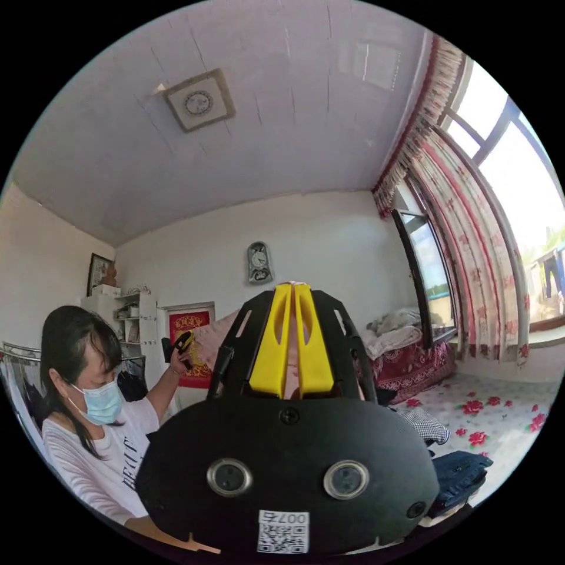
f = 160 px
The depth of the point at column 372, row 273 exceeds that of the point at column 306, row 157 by 0.4 m.
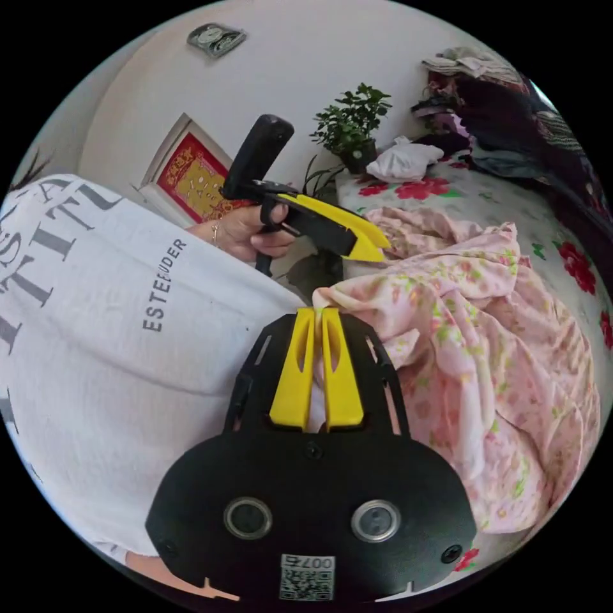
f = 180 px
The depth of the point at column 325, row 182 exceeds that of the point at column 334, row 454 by 1.0 m.
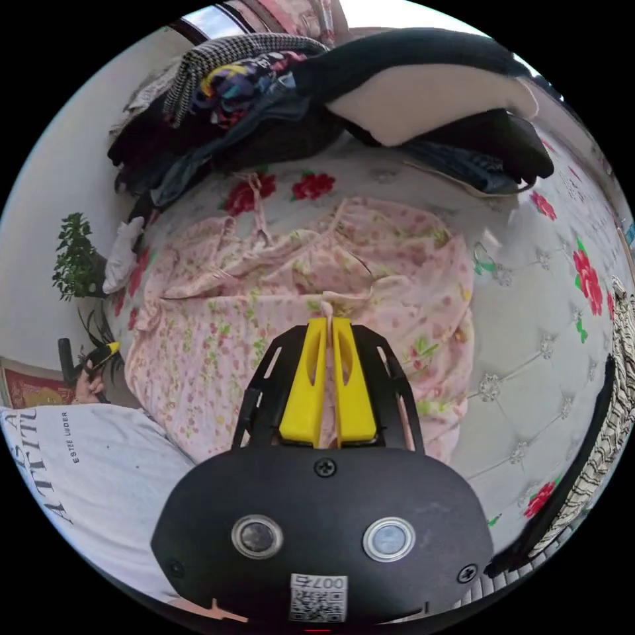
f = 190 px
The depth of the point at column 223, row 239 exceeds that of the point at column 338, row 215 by 0.1 m.
